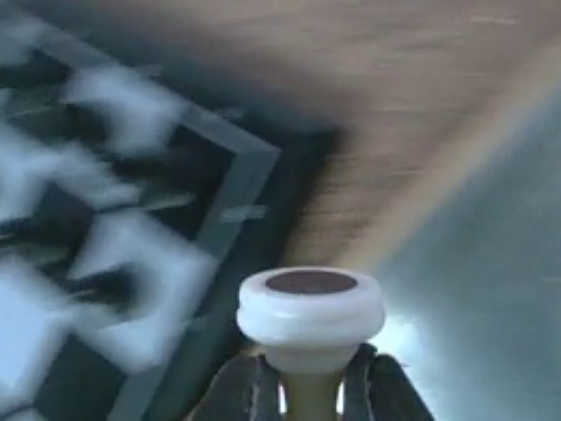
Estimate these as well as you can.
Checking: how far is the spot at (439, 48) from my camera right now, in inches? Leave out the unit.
8.6

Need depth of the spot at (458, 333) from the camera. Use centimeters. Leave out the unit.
20.5

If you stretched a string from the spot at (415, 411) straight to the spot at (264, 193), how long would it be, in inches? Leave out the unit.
5.5

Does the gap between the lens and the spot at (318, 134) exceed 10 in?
No

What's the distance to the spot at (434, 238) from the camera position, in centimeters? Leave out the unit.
21.1

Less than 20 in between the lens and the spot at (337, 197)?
Yes

